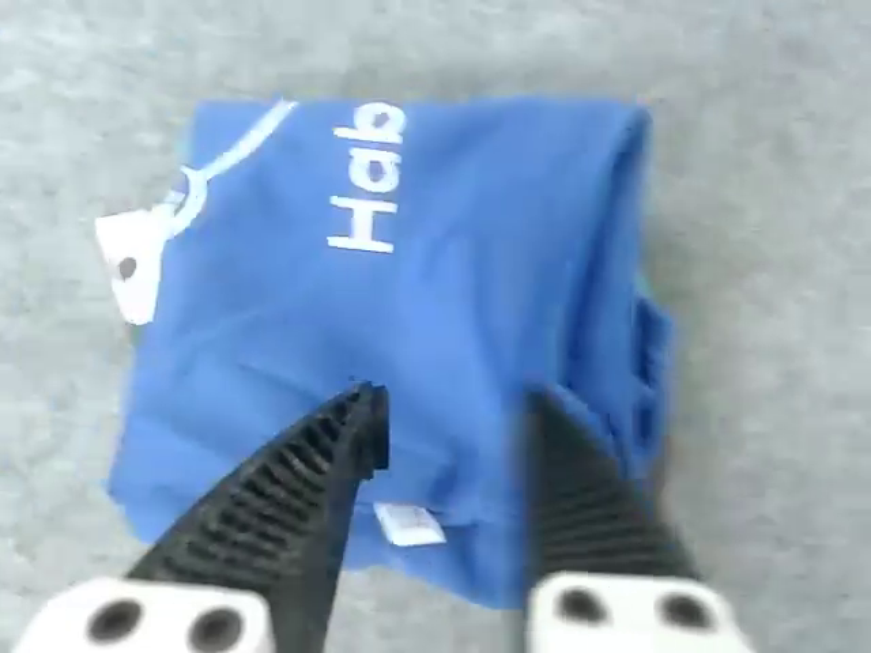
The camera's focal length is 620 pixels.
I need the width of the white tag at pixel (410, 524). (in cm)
1.2 centimeters.
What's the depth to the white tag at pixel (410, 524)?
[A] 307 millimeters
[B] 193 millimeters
[B] 193 millimeters
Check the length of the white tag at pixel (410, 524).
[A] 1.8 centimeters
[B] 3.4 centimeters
[A] 1.8 centimeters
